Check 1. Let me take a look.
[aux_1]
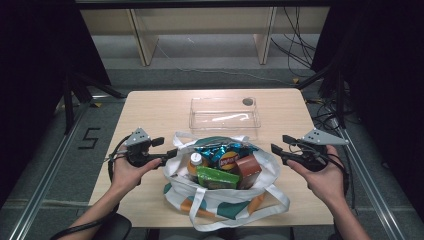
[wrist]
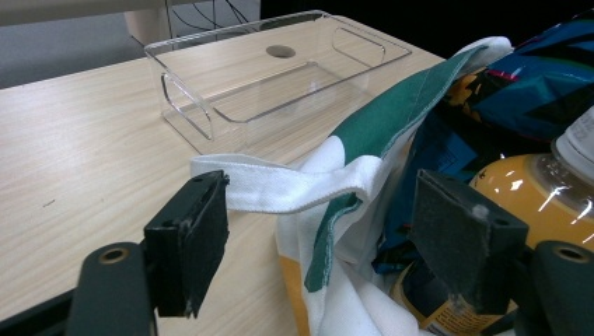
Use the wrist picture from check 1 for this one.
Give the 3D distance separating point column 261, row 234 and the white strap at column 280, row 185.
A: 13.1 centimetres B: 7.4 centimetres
A: 13.1 centimetres
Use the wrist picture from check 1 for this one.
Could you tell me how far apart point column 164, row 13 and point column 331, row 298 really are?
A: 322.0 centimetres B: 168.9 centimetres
B: 168.9 centimetres
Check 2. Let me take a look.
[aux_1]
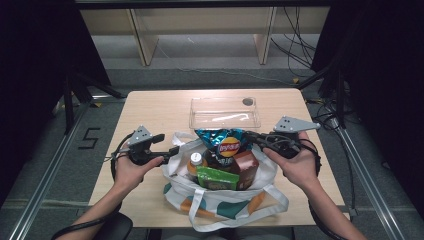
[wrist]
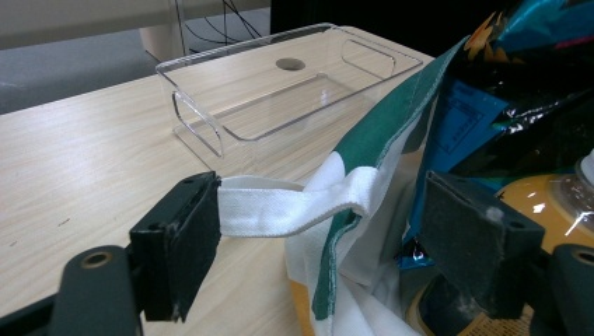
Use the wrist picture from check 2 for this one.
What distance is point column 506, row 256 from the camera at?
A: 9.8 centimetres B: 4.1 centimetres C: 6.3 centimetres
C: 6.3 centimetres
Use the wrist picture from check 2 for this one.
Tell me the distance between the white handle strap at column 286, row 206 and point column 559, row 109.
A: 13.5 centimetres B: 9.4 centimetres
A: 13.5 centimetres
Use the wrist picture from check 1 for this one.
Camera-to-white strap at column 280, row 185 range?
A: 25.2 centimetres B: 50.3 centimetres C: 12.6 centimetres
C: 12.6 centimetres
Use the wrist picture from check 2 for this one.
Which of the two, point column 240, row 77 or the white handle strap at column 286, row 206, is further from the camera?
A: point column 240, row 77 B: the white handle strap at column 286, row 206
A: point column 240, row 77
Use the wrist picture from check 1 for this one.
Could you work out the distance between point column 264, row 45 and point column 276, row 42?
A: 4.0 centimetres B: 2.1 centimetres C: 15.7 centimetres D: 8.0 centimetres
B: 2.1 centimetres
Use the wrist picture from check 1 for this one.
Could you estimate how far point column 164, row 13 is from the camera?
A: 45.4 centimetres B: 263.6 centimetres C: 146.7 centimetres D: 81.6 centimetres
C: 146.7 centimetres
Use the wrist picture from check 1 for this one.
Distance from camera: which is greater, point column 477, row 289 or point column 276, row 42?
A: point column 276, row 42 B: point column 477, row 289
A: point column 276, row 42
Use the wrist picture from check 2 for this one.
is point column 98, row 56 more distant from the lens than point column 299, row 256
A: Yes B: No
A: Yes
